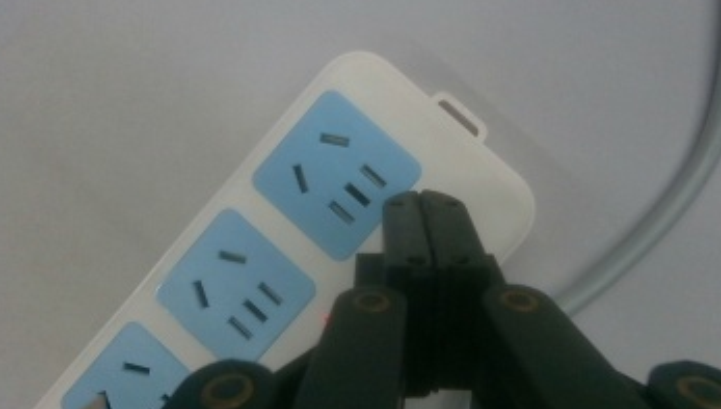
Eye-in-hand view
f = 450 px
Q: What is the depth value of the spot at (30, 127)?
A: I'd say 0.162 meters.
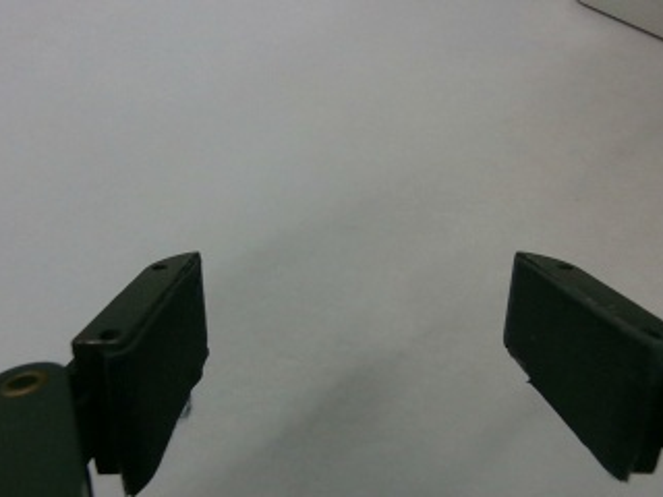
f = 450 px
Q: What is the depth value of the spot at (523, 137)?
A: I'd say 0.194 meters.
